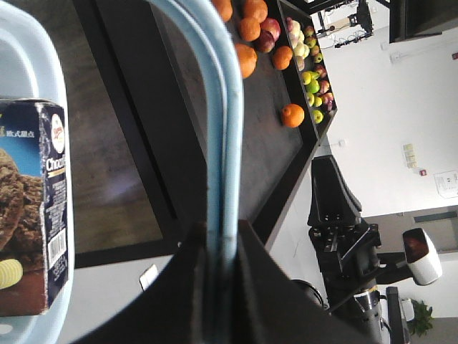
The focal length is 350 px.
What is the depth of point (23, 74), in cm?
22.6
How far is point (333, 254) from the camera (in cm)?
37.1
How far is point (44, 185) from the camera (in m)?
0.204
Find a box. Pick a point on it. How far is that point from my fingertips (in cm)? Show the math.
Where the fingertips would meet: pixel (221, 244), depth: about 12.0 cm
Box: pixel (33, 254), depth: about 20.4 cm
Forward = object depth - fingertip depth = 20.4 - 12.0 = 8.4 cm
Right of the fingertips: about -10.7 cm
Down from the fingertips: about 2.6 cm
Distance = sqrt(forward^2 + right^2 + down^2) = sqrt(8.4^2 + (-10.7)^2 + 2.6^2) = 13.8 cm
